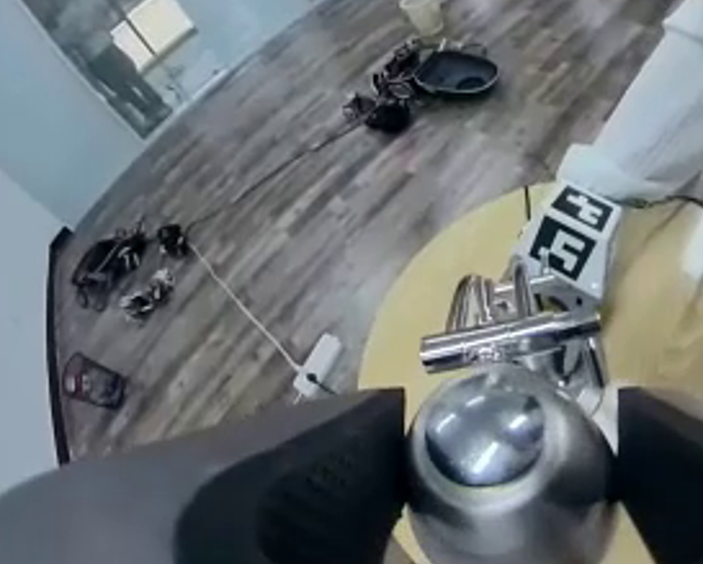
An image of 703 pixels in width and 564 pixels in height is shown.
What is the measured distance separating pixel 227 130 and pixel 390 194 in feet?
6.208

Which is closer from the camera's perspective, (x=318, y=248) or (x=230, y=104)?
(x=318, y=248)

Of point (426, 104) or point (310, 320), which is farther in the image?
point (426, 104)

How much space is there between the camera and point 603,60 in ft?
4.786

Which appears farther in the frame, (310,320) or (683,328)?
(310,320)

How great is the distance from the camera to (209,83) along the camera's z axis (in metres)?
3.826

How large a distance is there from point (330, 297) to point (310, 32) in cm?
299.6

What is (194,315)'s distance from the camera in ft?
6.966

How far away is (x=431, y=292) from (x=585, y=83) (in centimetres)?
163.8

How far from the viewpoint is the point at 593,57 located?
59.26 inches

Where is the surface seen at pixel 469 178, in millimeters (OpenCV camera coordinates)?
(493, -440, 1582)

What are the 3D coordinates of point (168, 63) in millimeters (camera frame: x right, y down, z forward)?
(-1913, -1967, 3537)

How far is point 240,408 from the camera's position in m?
1.689

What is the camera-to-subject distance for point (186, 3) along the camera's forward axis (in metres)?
3.287

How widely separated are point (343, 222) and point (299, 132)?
954 mm

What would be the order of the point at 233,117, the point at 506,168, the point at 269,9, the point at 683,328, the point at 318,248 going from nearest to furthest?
the point at 683,328 < the point at 506,168 < the point at 318,248 < the point at 233,117 < the point at 269,9

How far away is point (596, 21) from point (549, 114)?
892mm

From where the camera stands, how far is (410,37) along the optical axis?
245.2 centimetres

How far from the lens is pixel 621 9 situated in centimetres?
154.1

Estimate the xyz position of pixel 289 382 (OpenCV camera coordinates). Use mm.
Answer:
(-247, 389, 1615)

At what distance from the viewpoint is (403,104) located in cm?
199.9

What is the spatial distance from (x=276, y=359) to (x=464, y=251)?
4.174 feet

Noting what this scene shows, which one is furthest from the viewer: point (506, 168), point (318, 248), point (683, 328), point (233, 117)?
point (233, 117)
